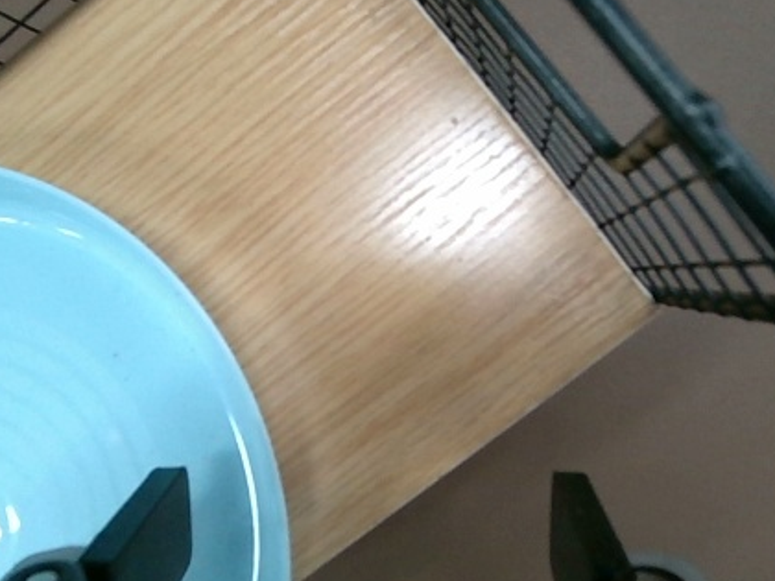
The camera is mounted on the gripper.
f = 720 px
Seen from the hand camera, aiming at the plate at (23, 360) calls for a shift up.
The fingertips would draw level with the plate after a forward move of 18 mm.
Relative to my fingers, the plate is on my left.
